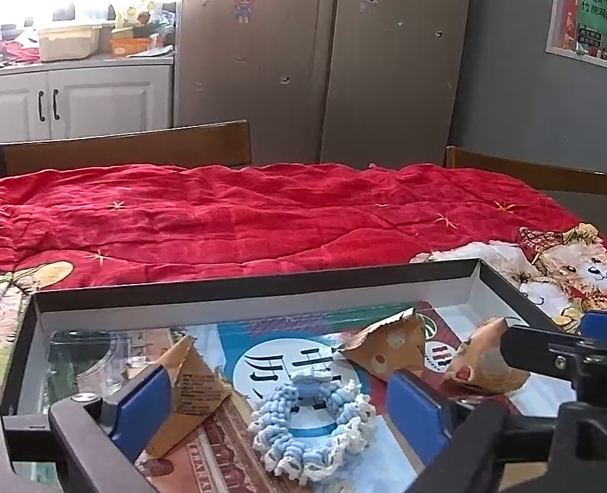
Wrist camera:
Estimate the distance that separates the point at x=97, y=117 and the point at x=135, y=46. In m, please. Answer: 0.32 m.
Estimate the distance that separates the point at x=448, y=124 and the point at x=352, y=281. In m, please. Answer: 1.37 m.
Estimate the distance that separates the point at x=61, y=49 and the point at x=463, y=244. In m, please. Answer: 1.63 m.
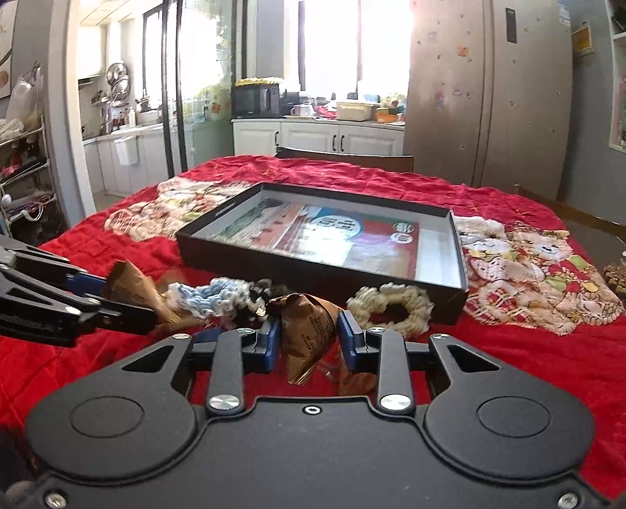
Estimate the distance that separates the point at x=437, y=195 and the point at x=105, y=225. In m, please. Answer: 0.65 m.
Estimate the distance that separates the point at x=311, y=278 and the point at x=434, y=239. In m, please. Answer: 0.21 m.
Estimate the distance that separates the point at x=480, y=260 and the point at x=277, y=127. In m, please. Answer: 1.95 m.
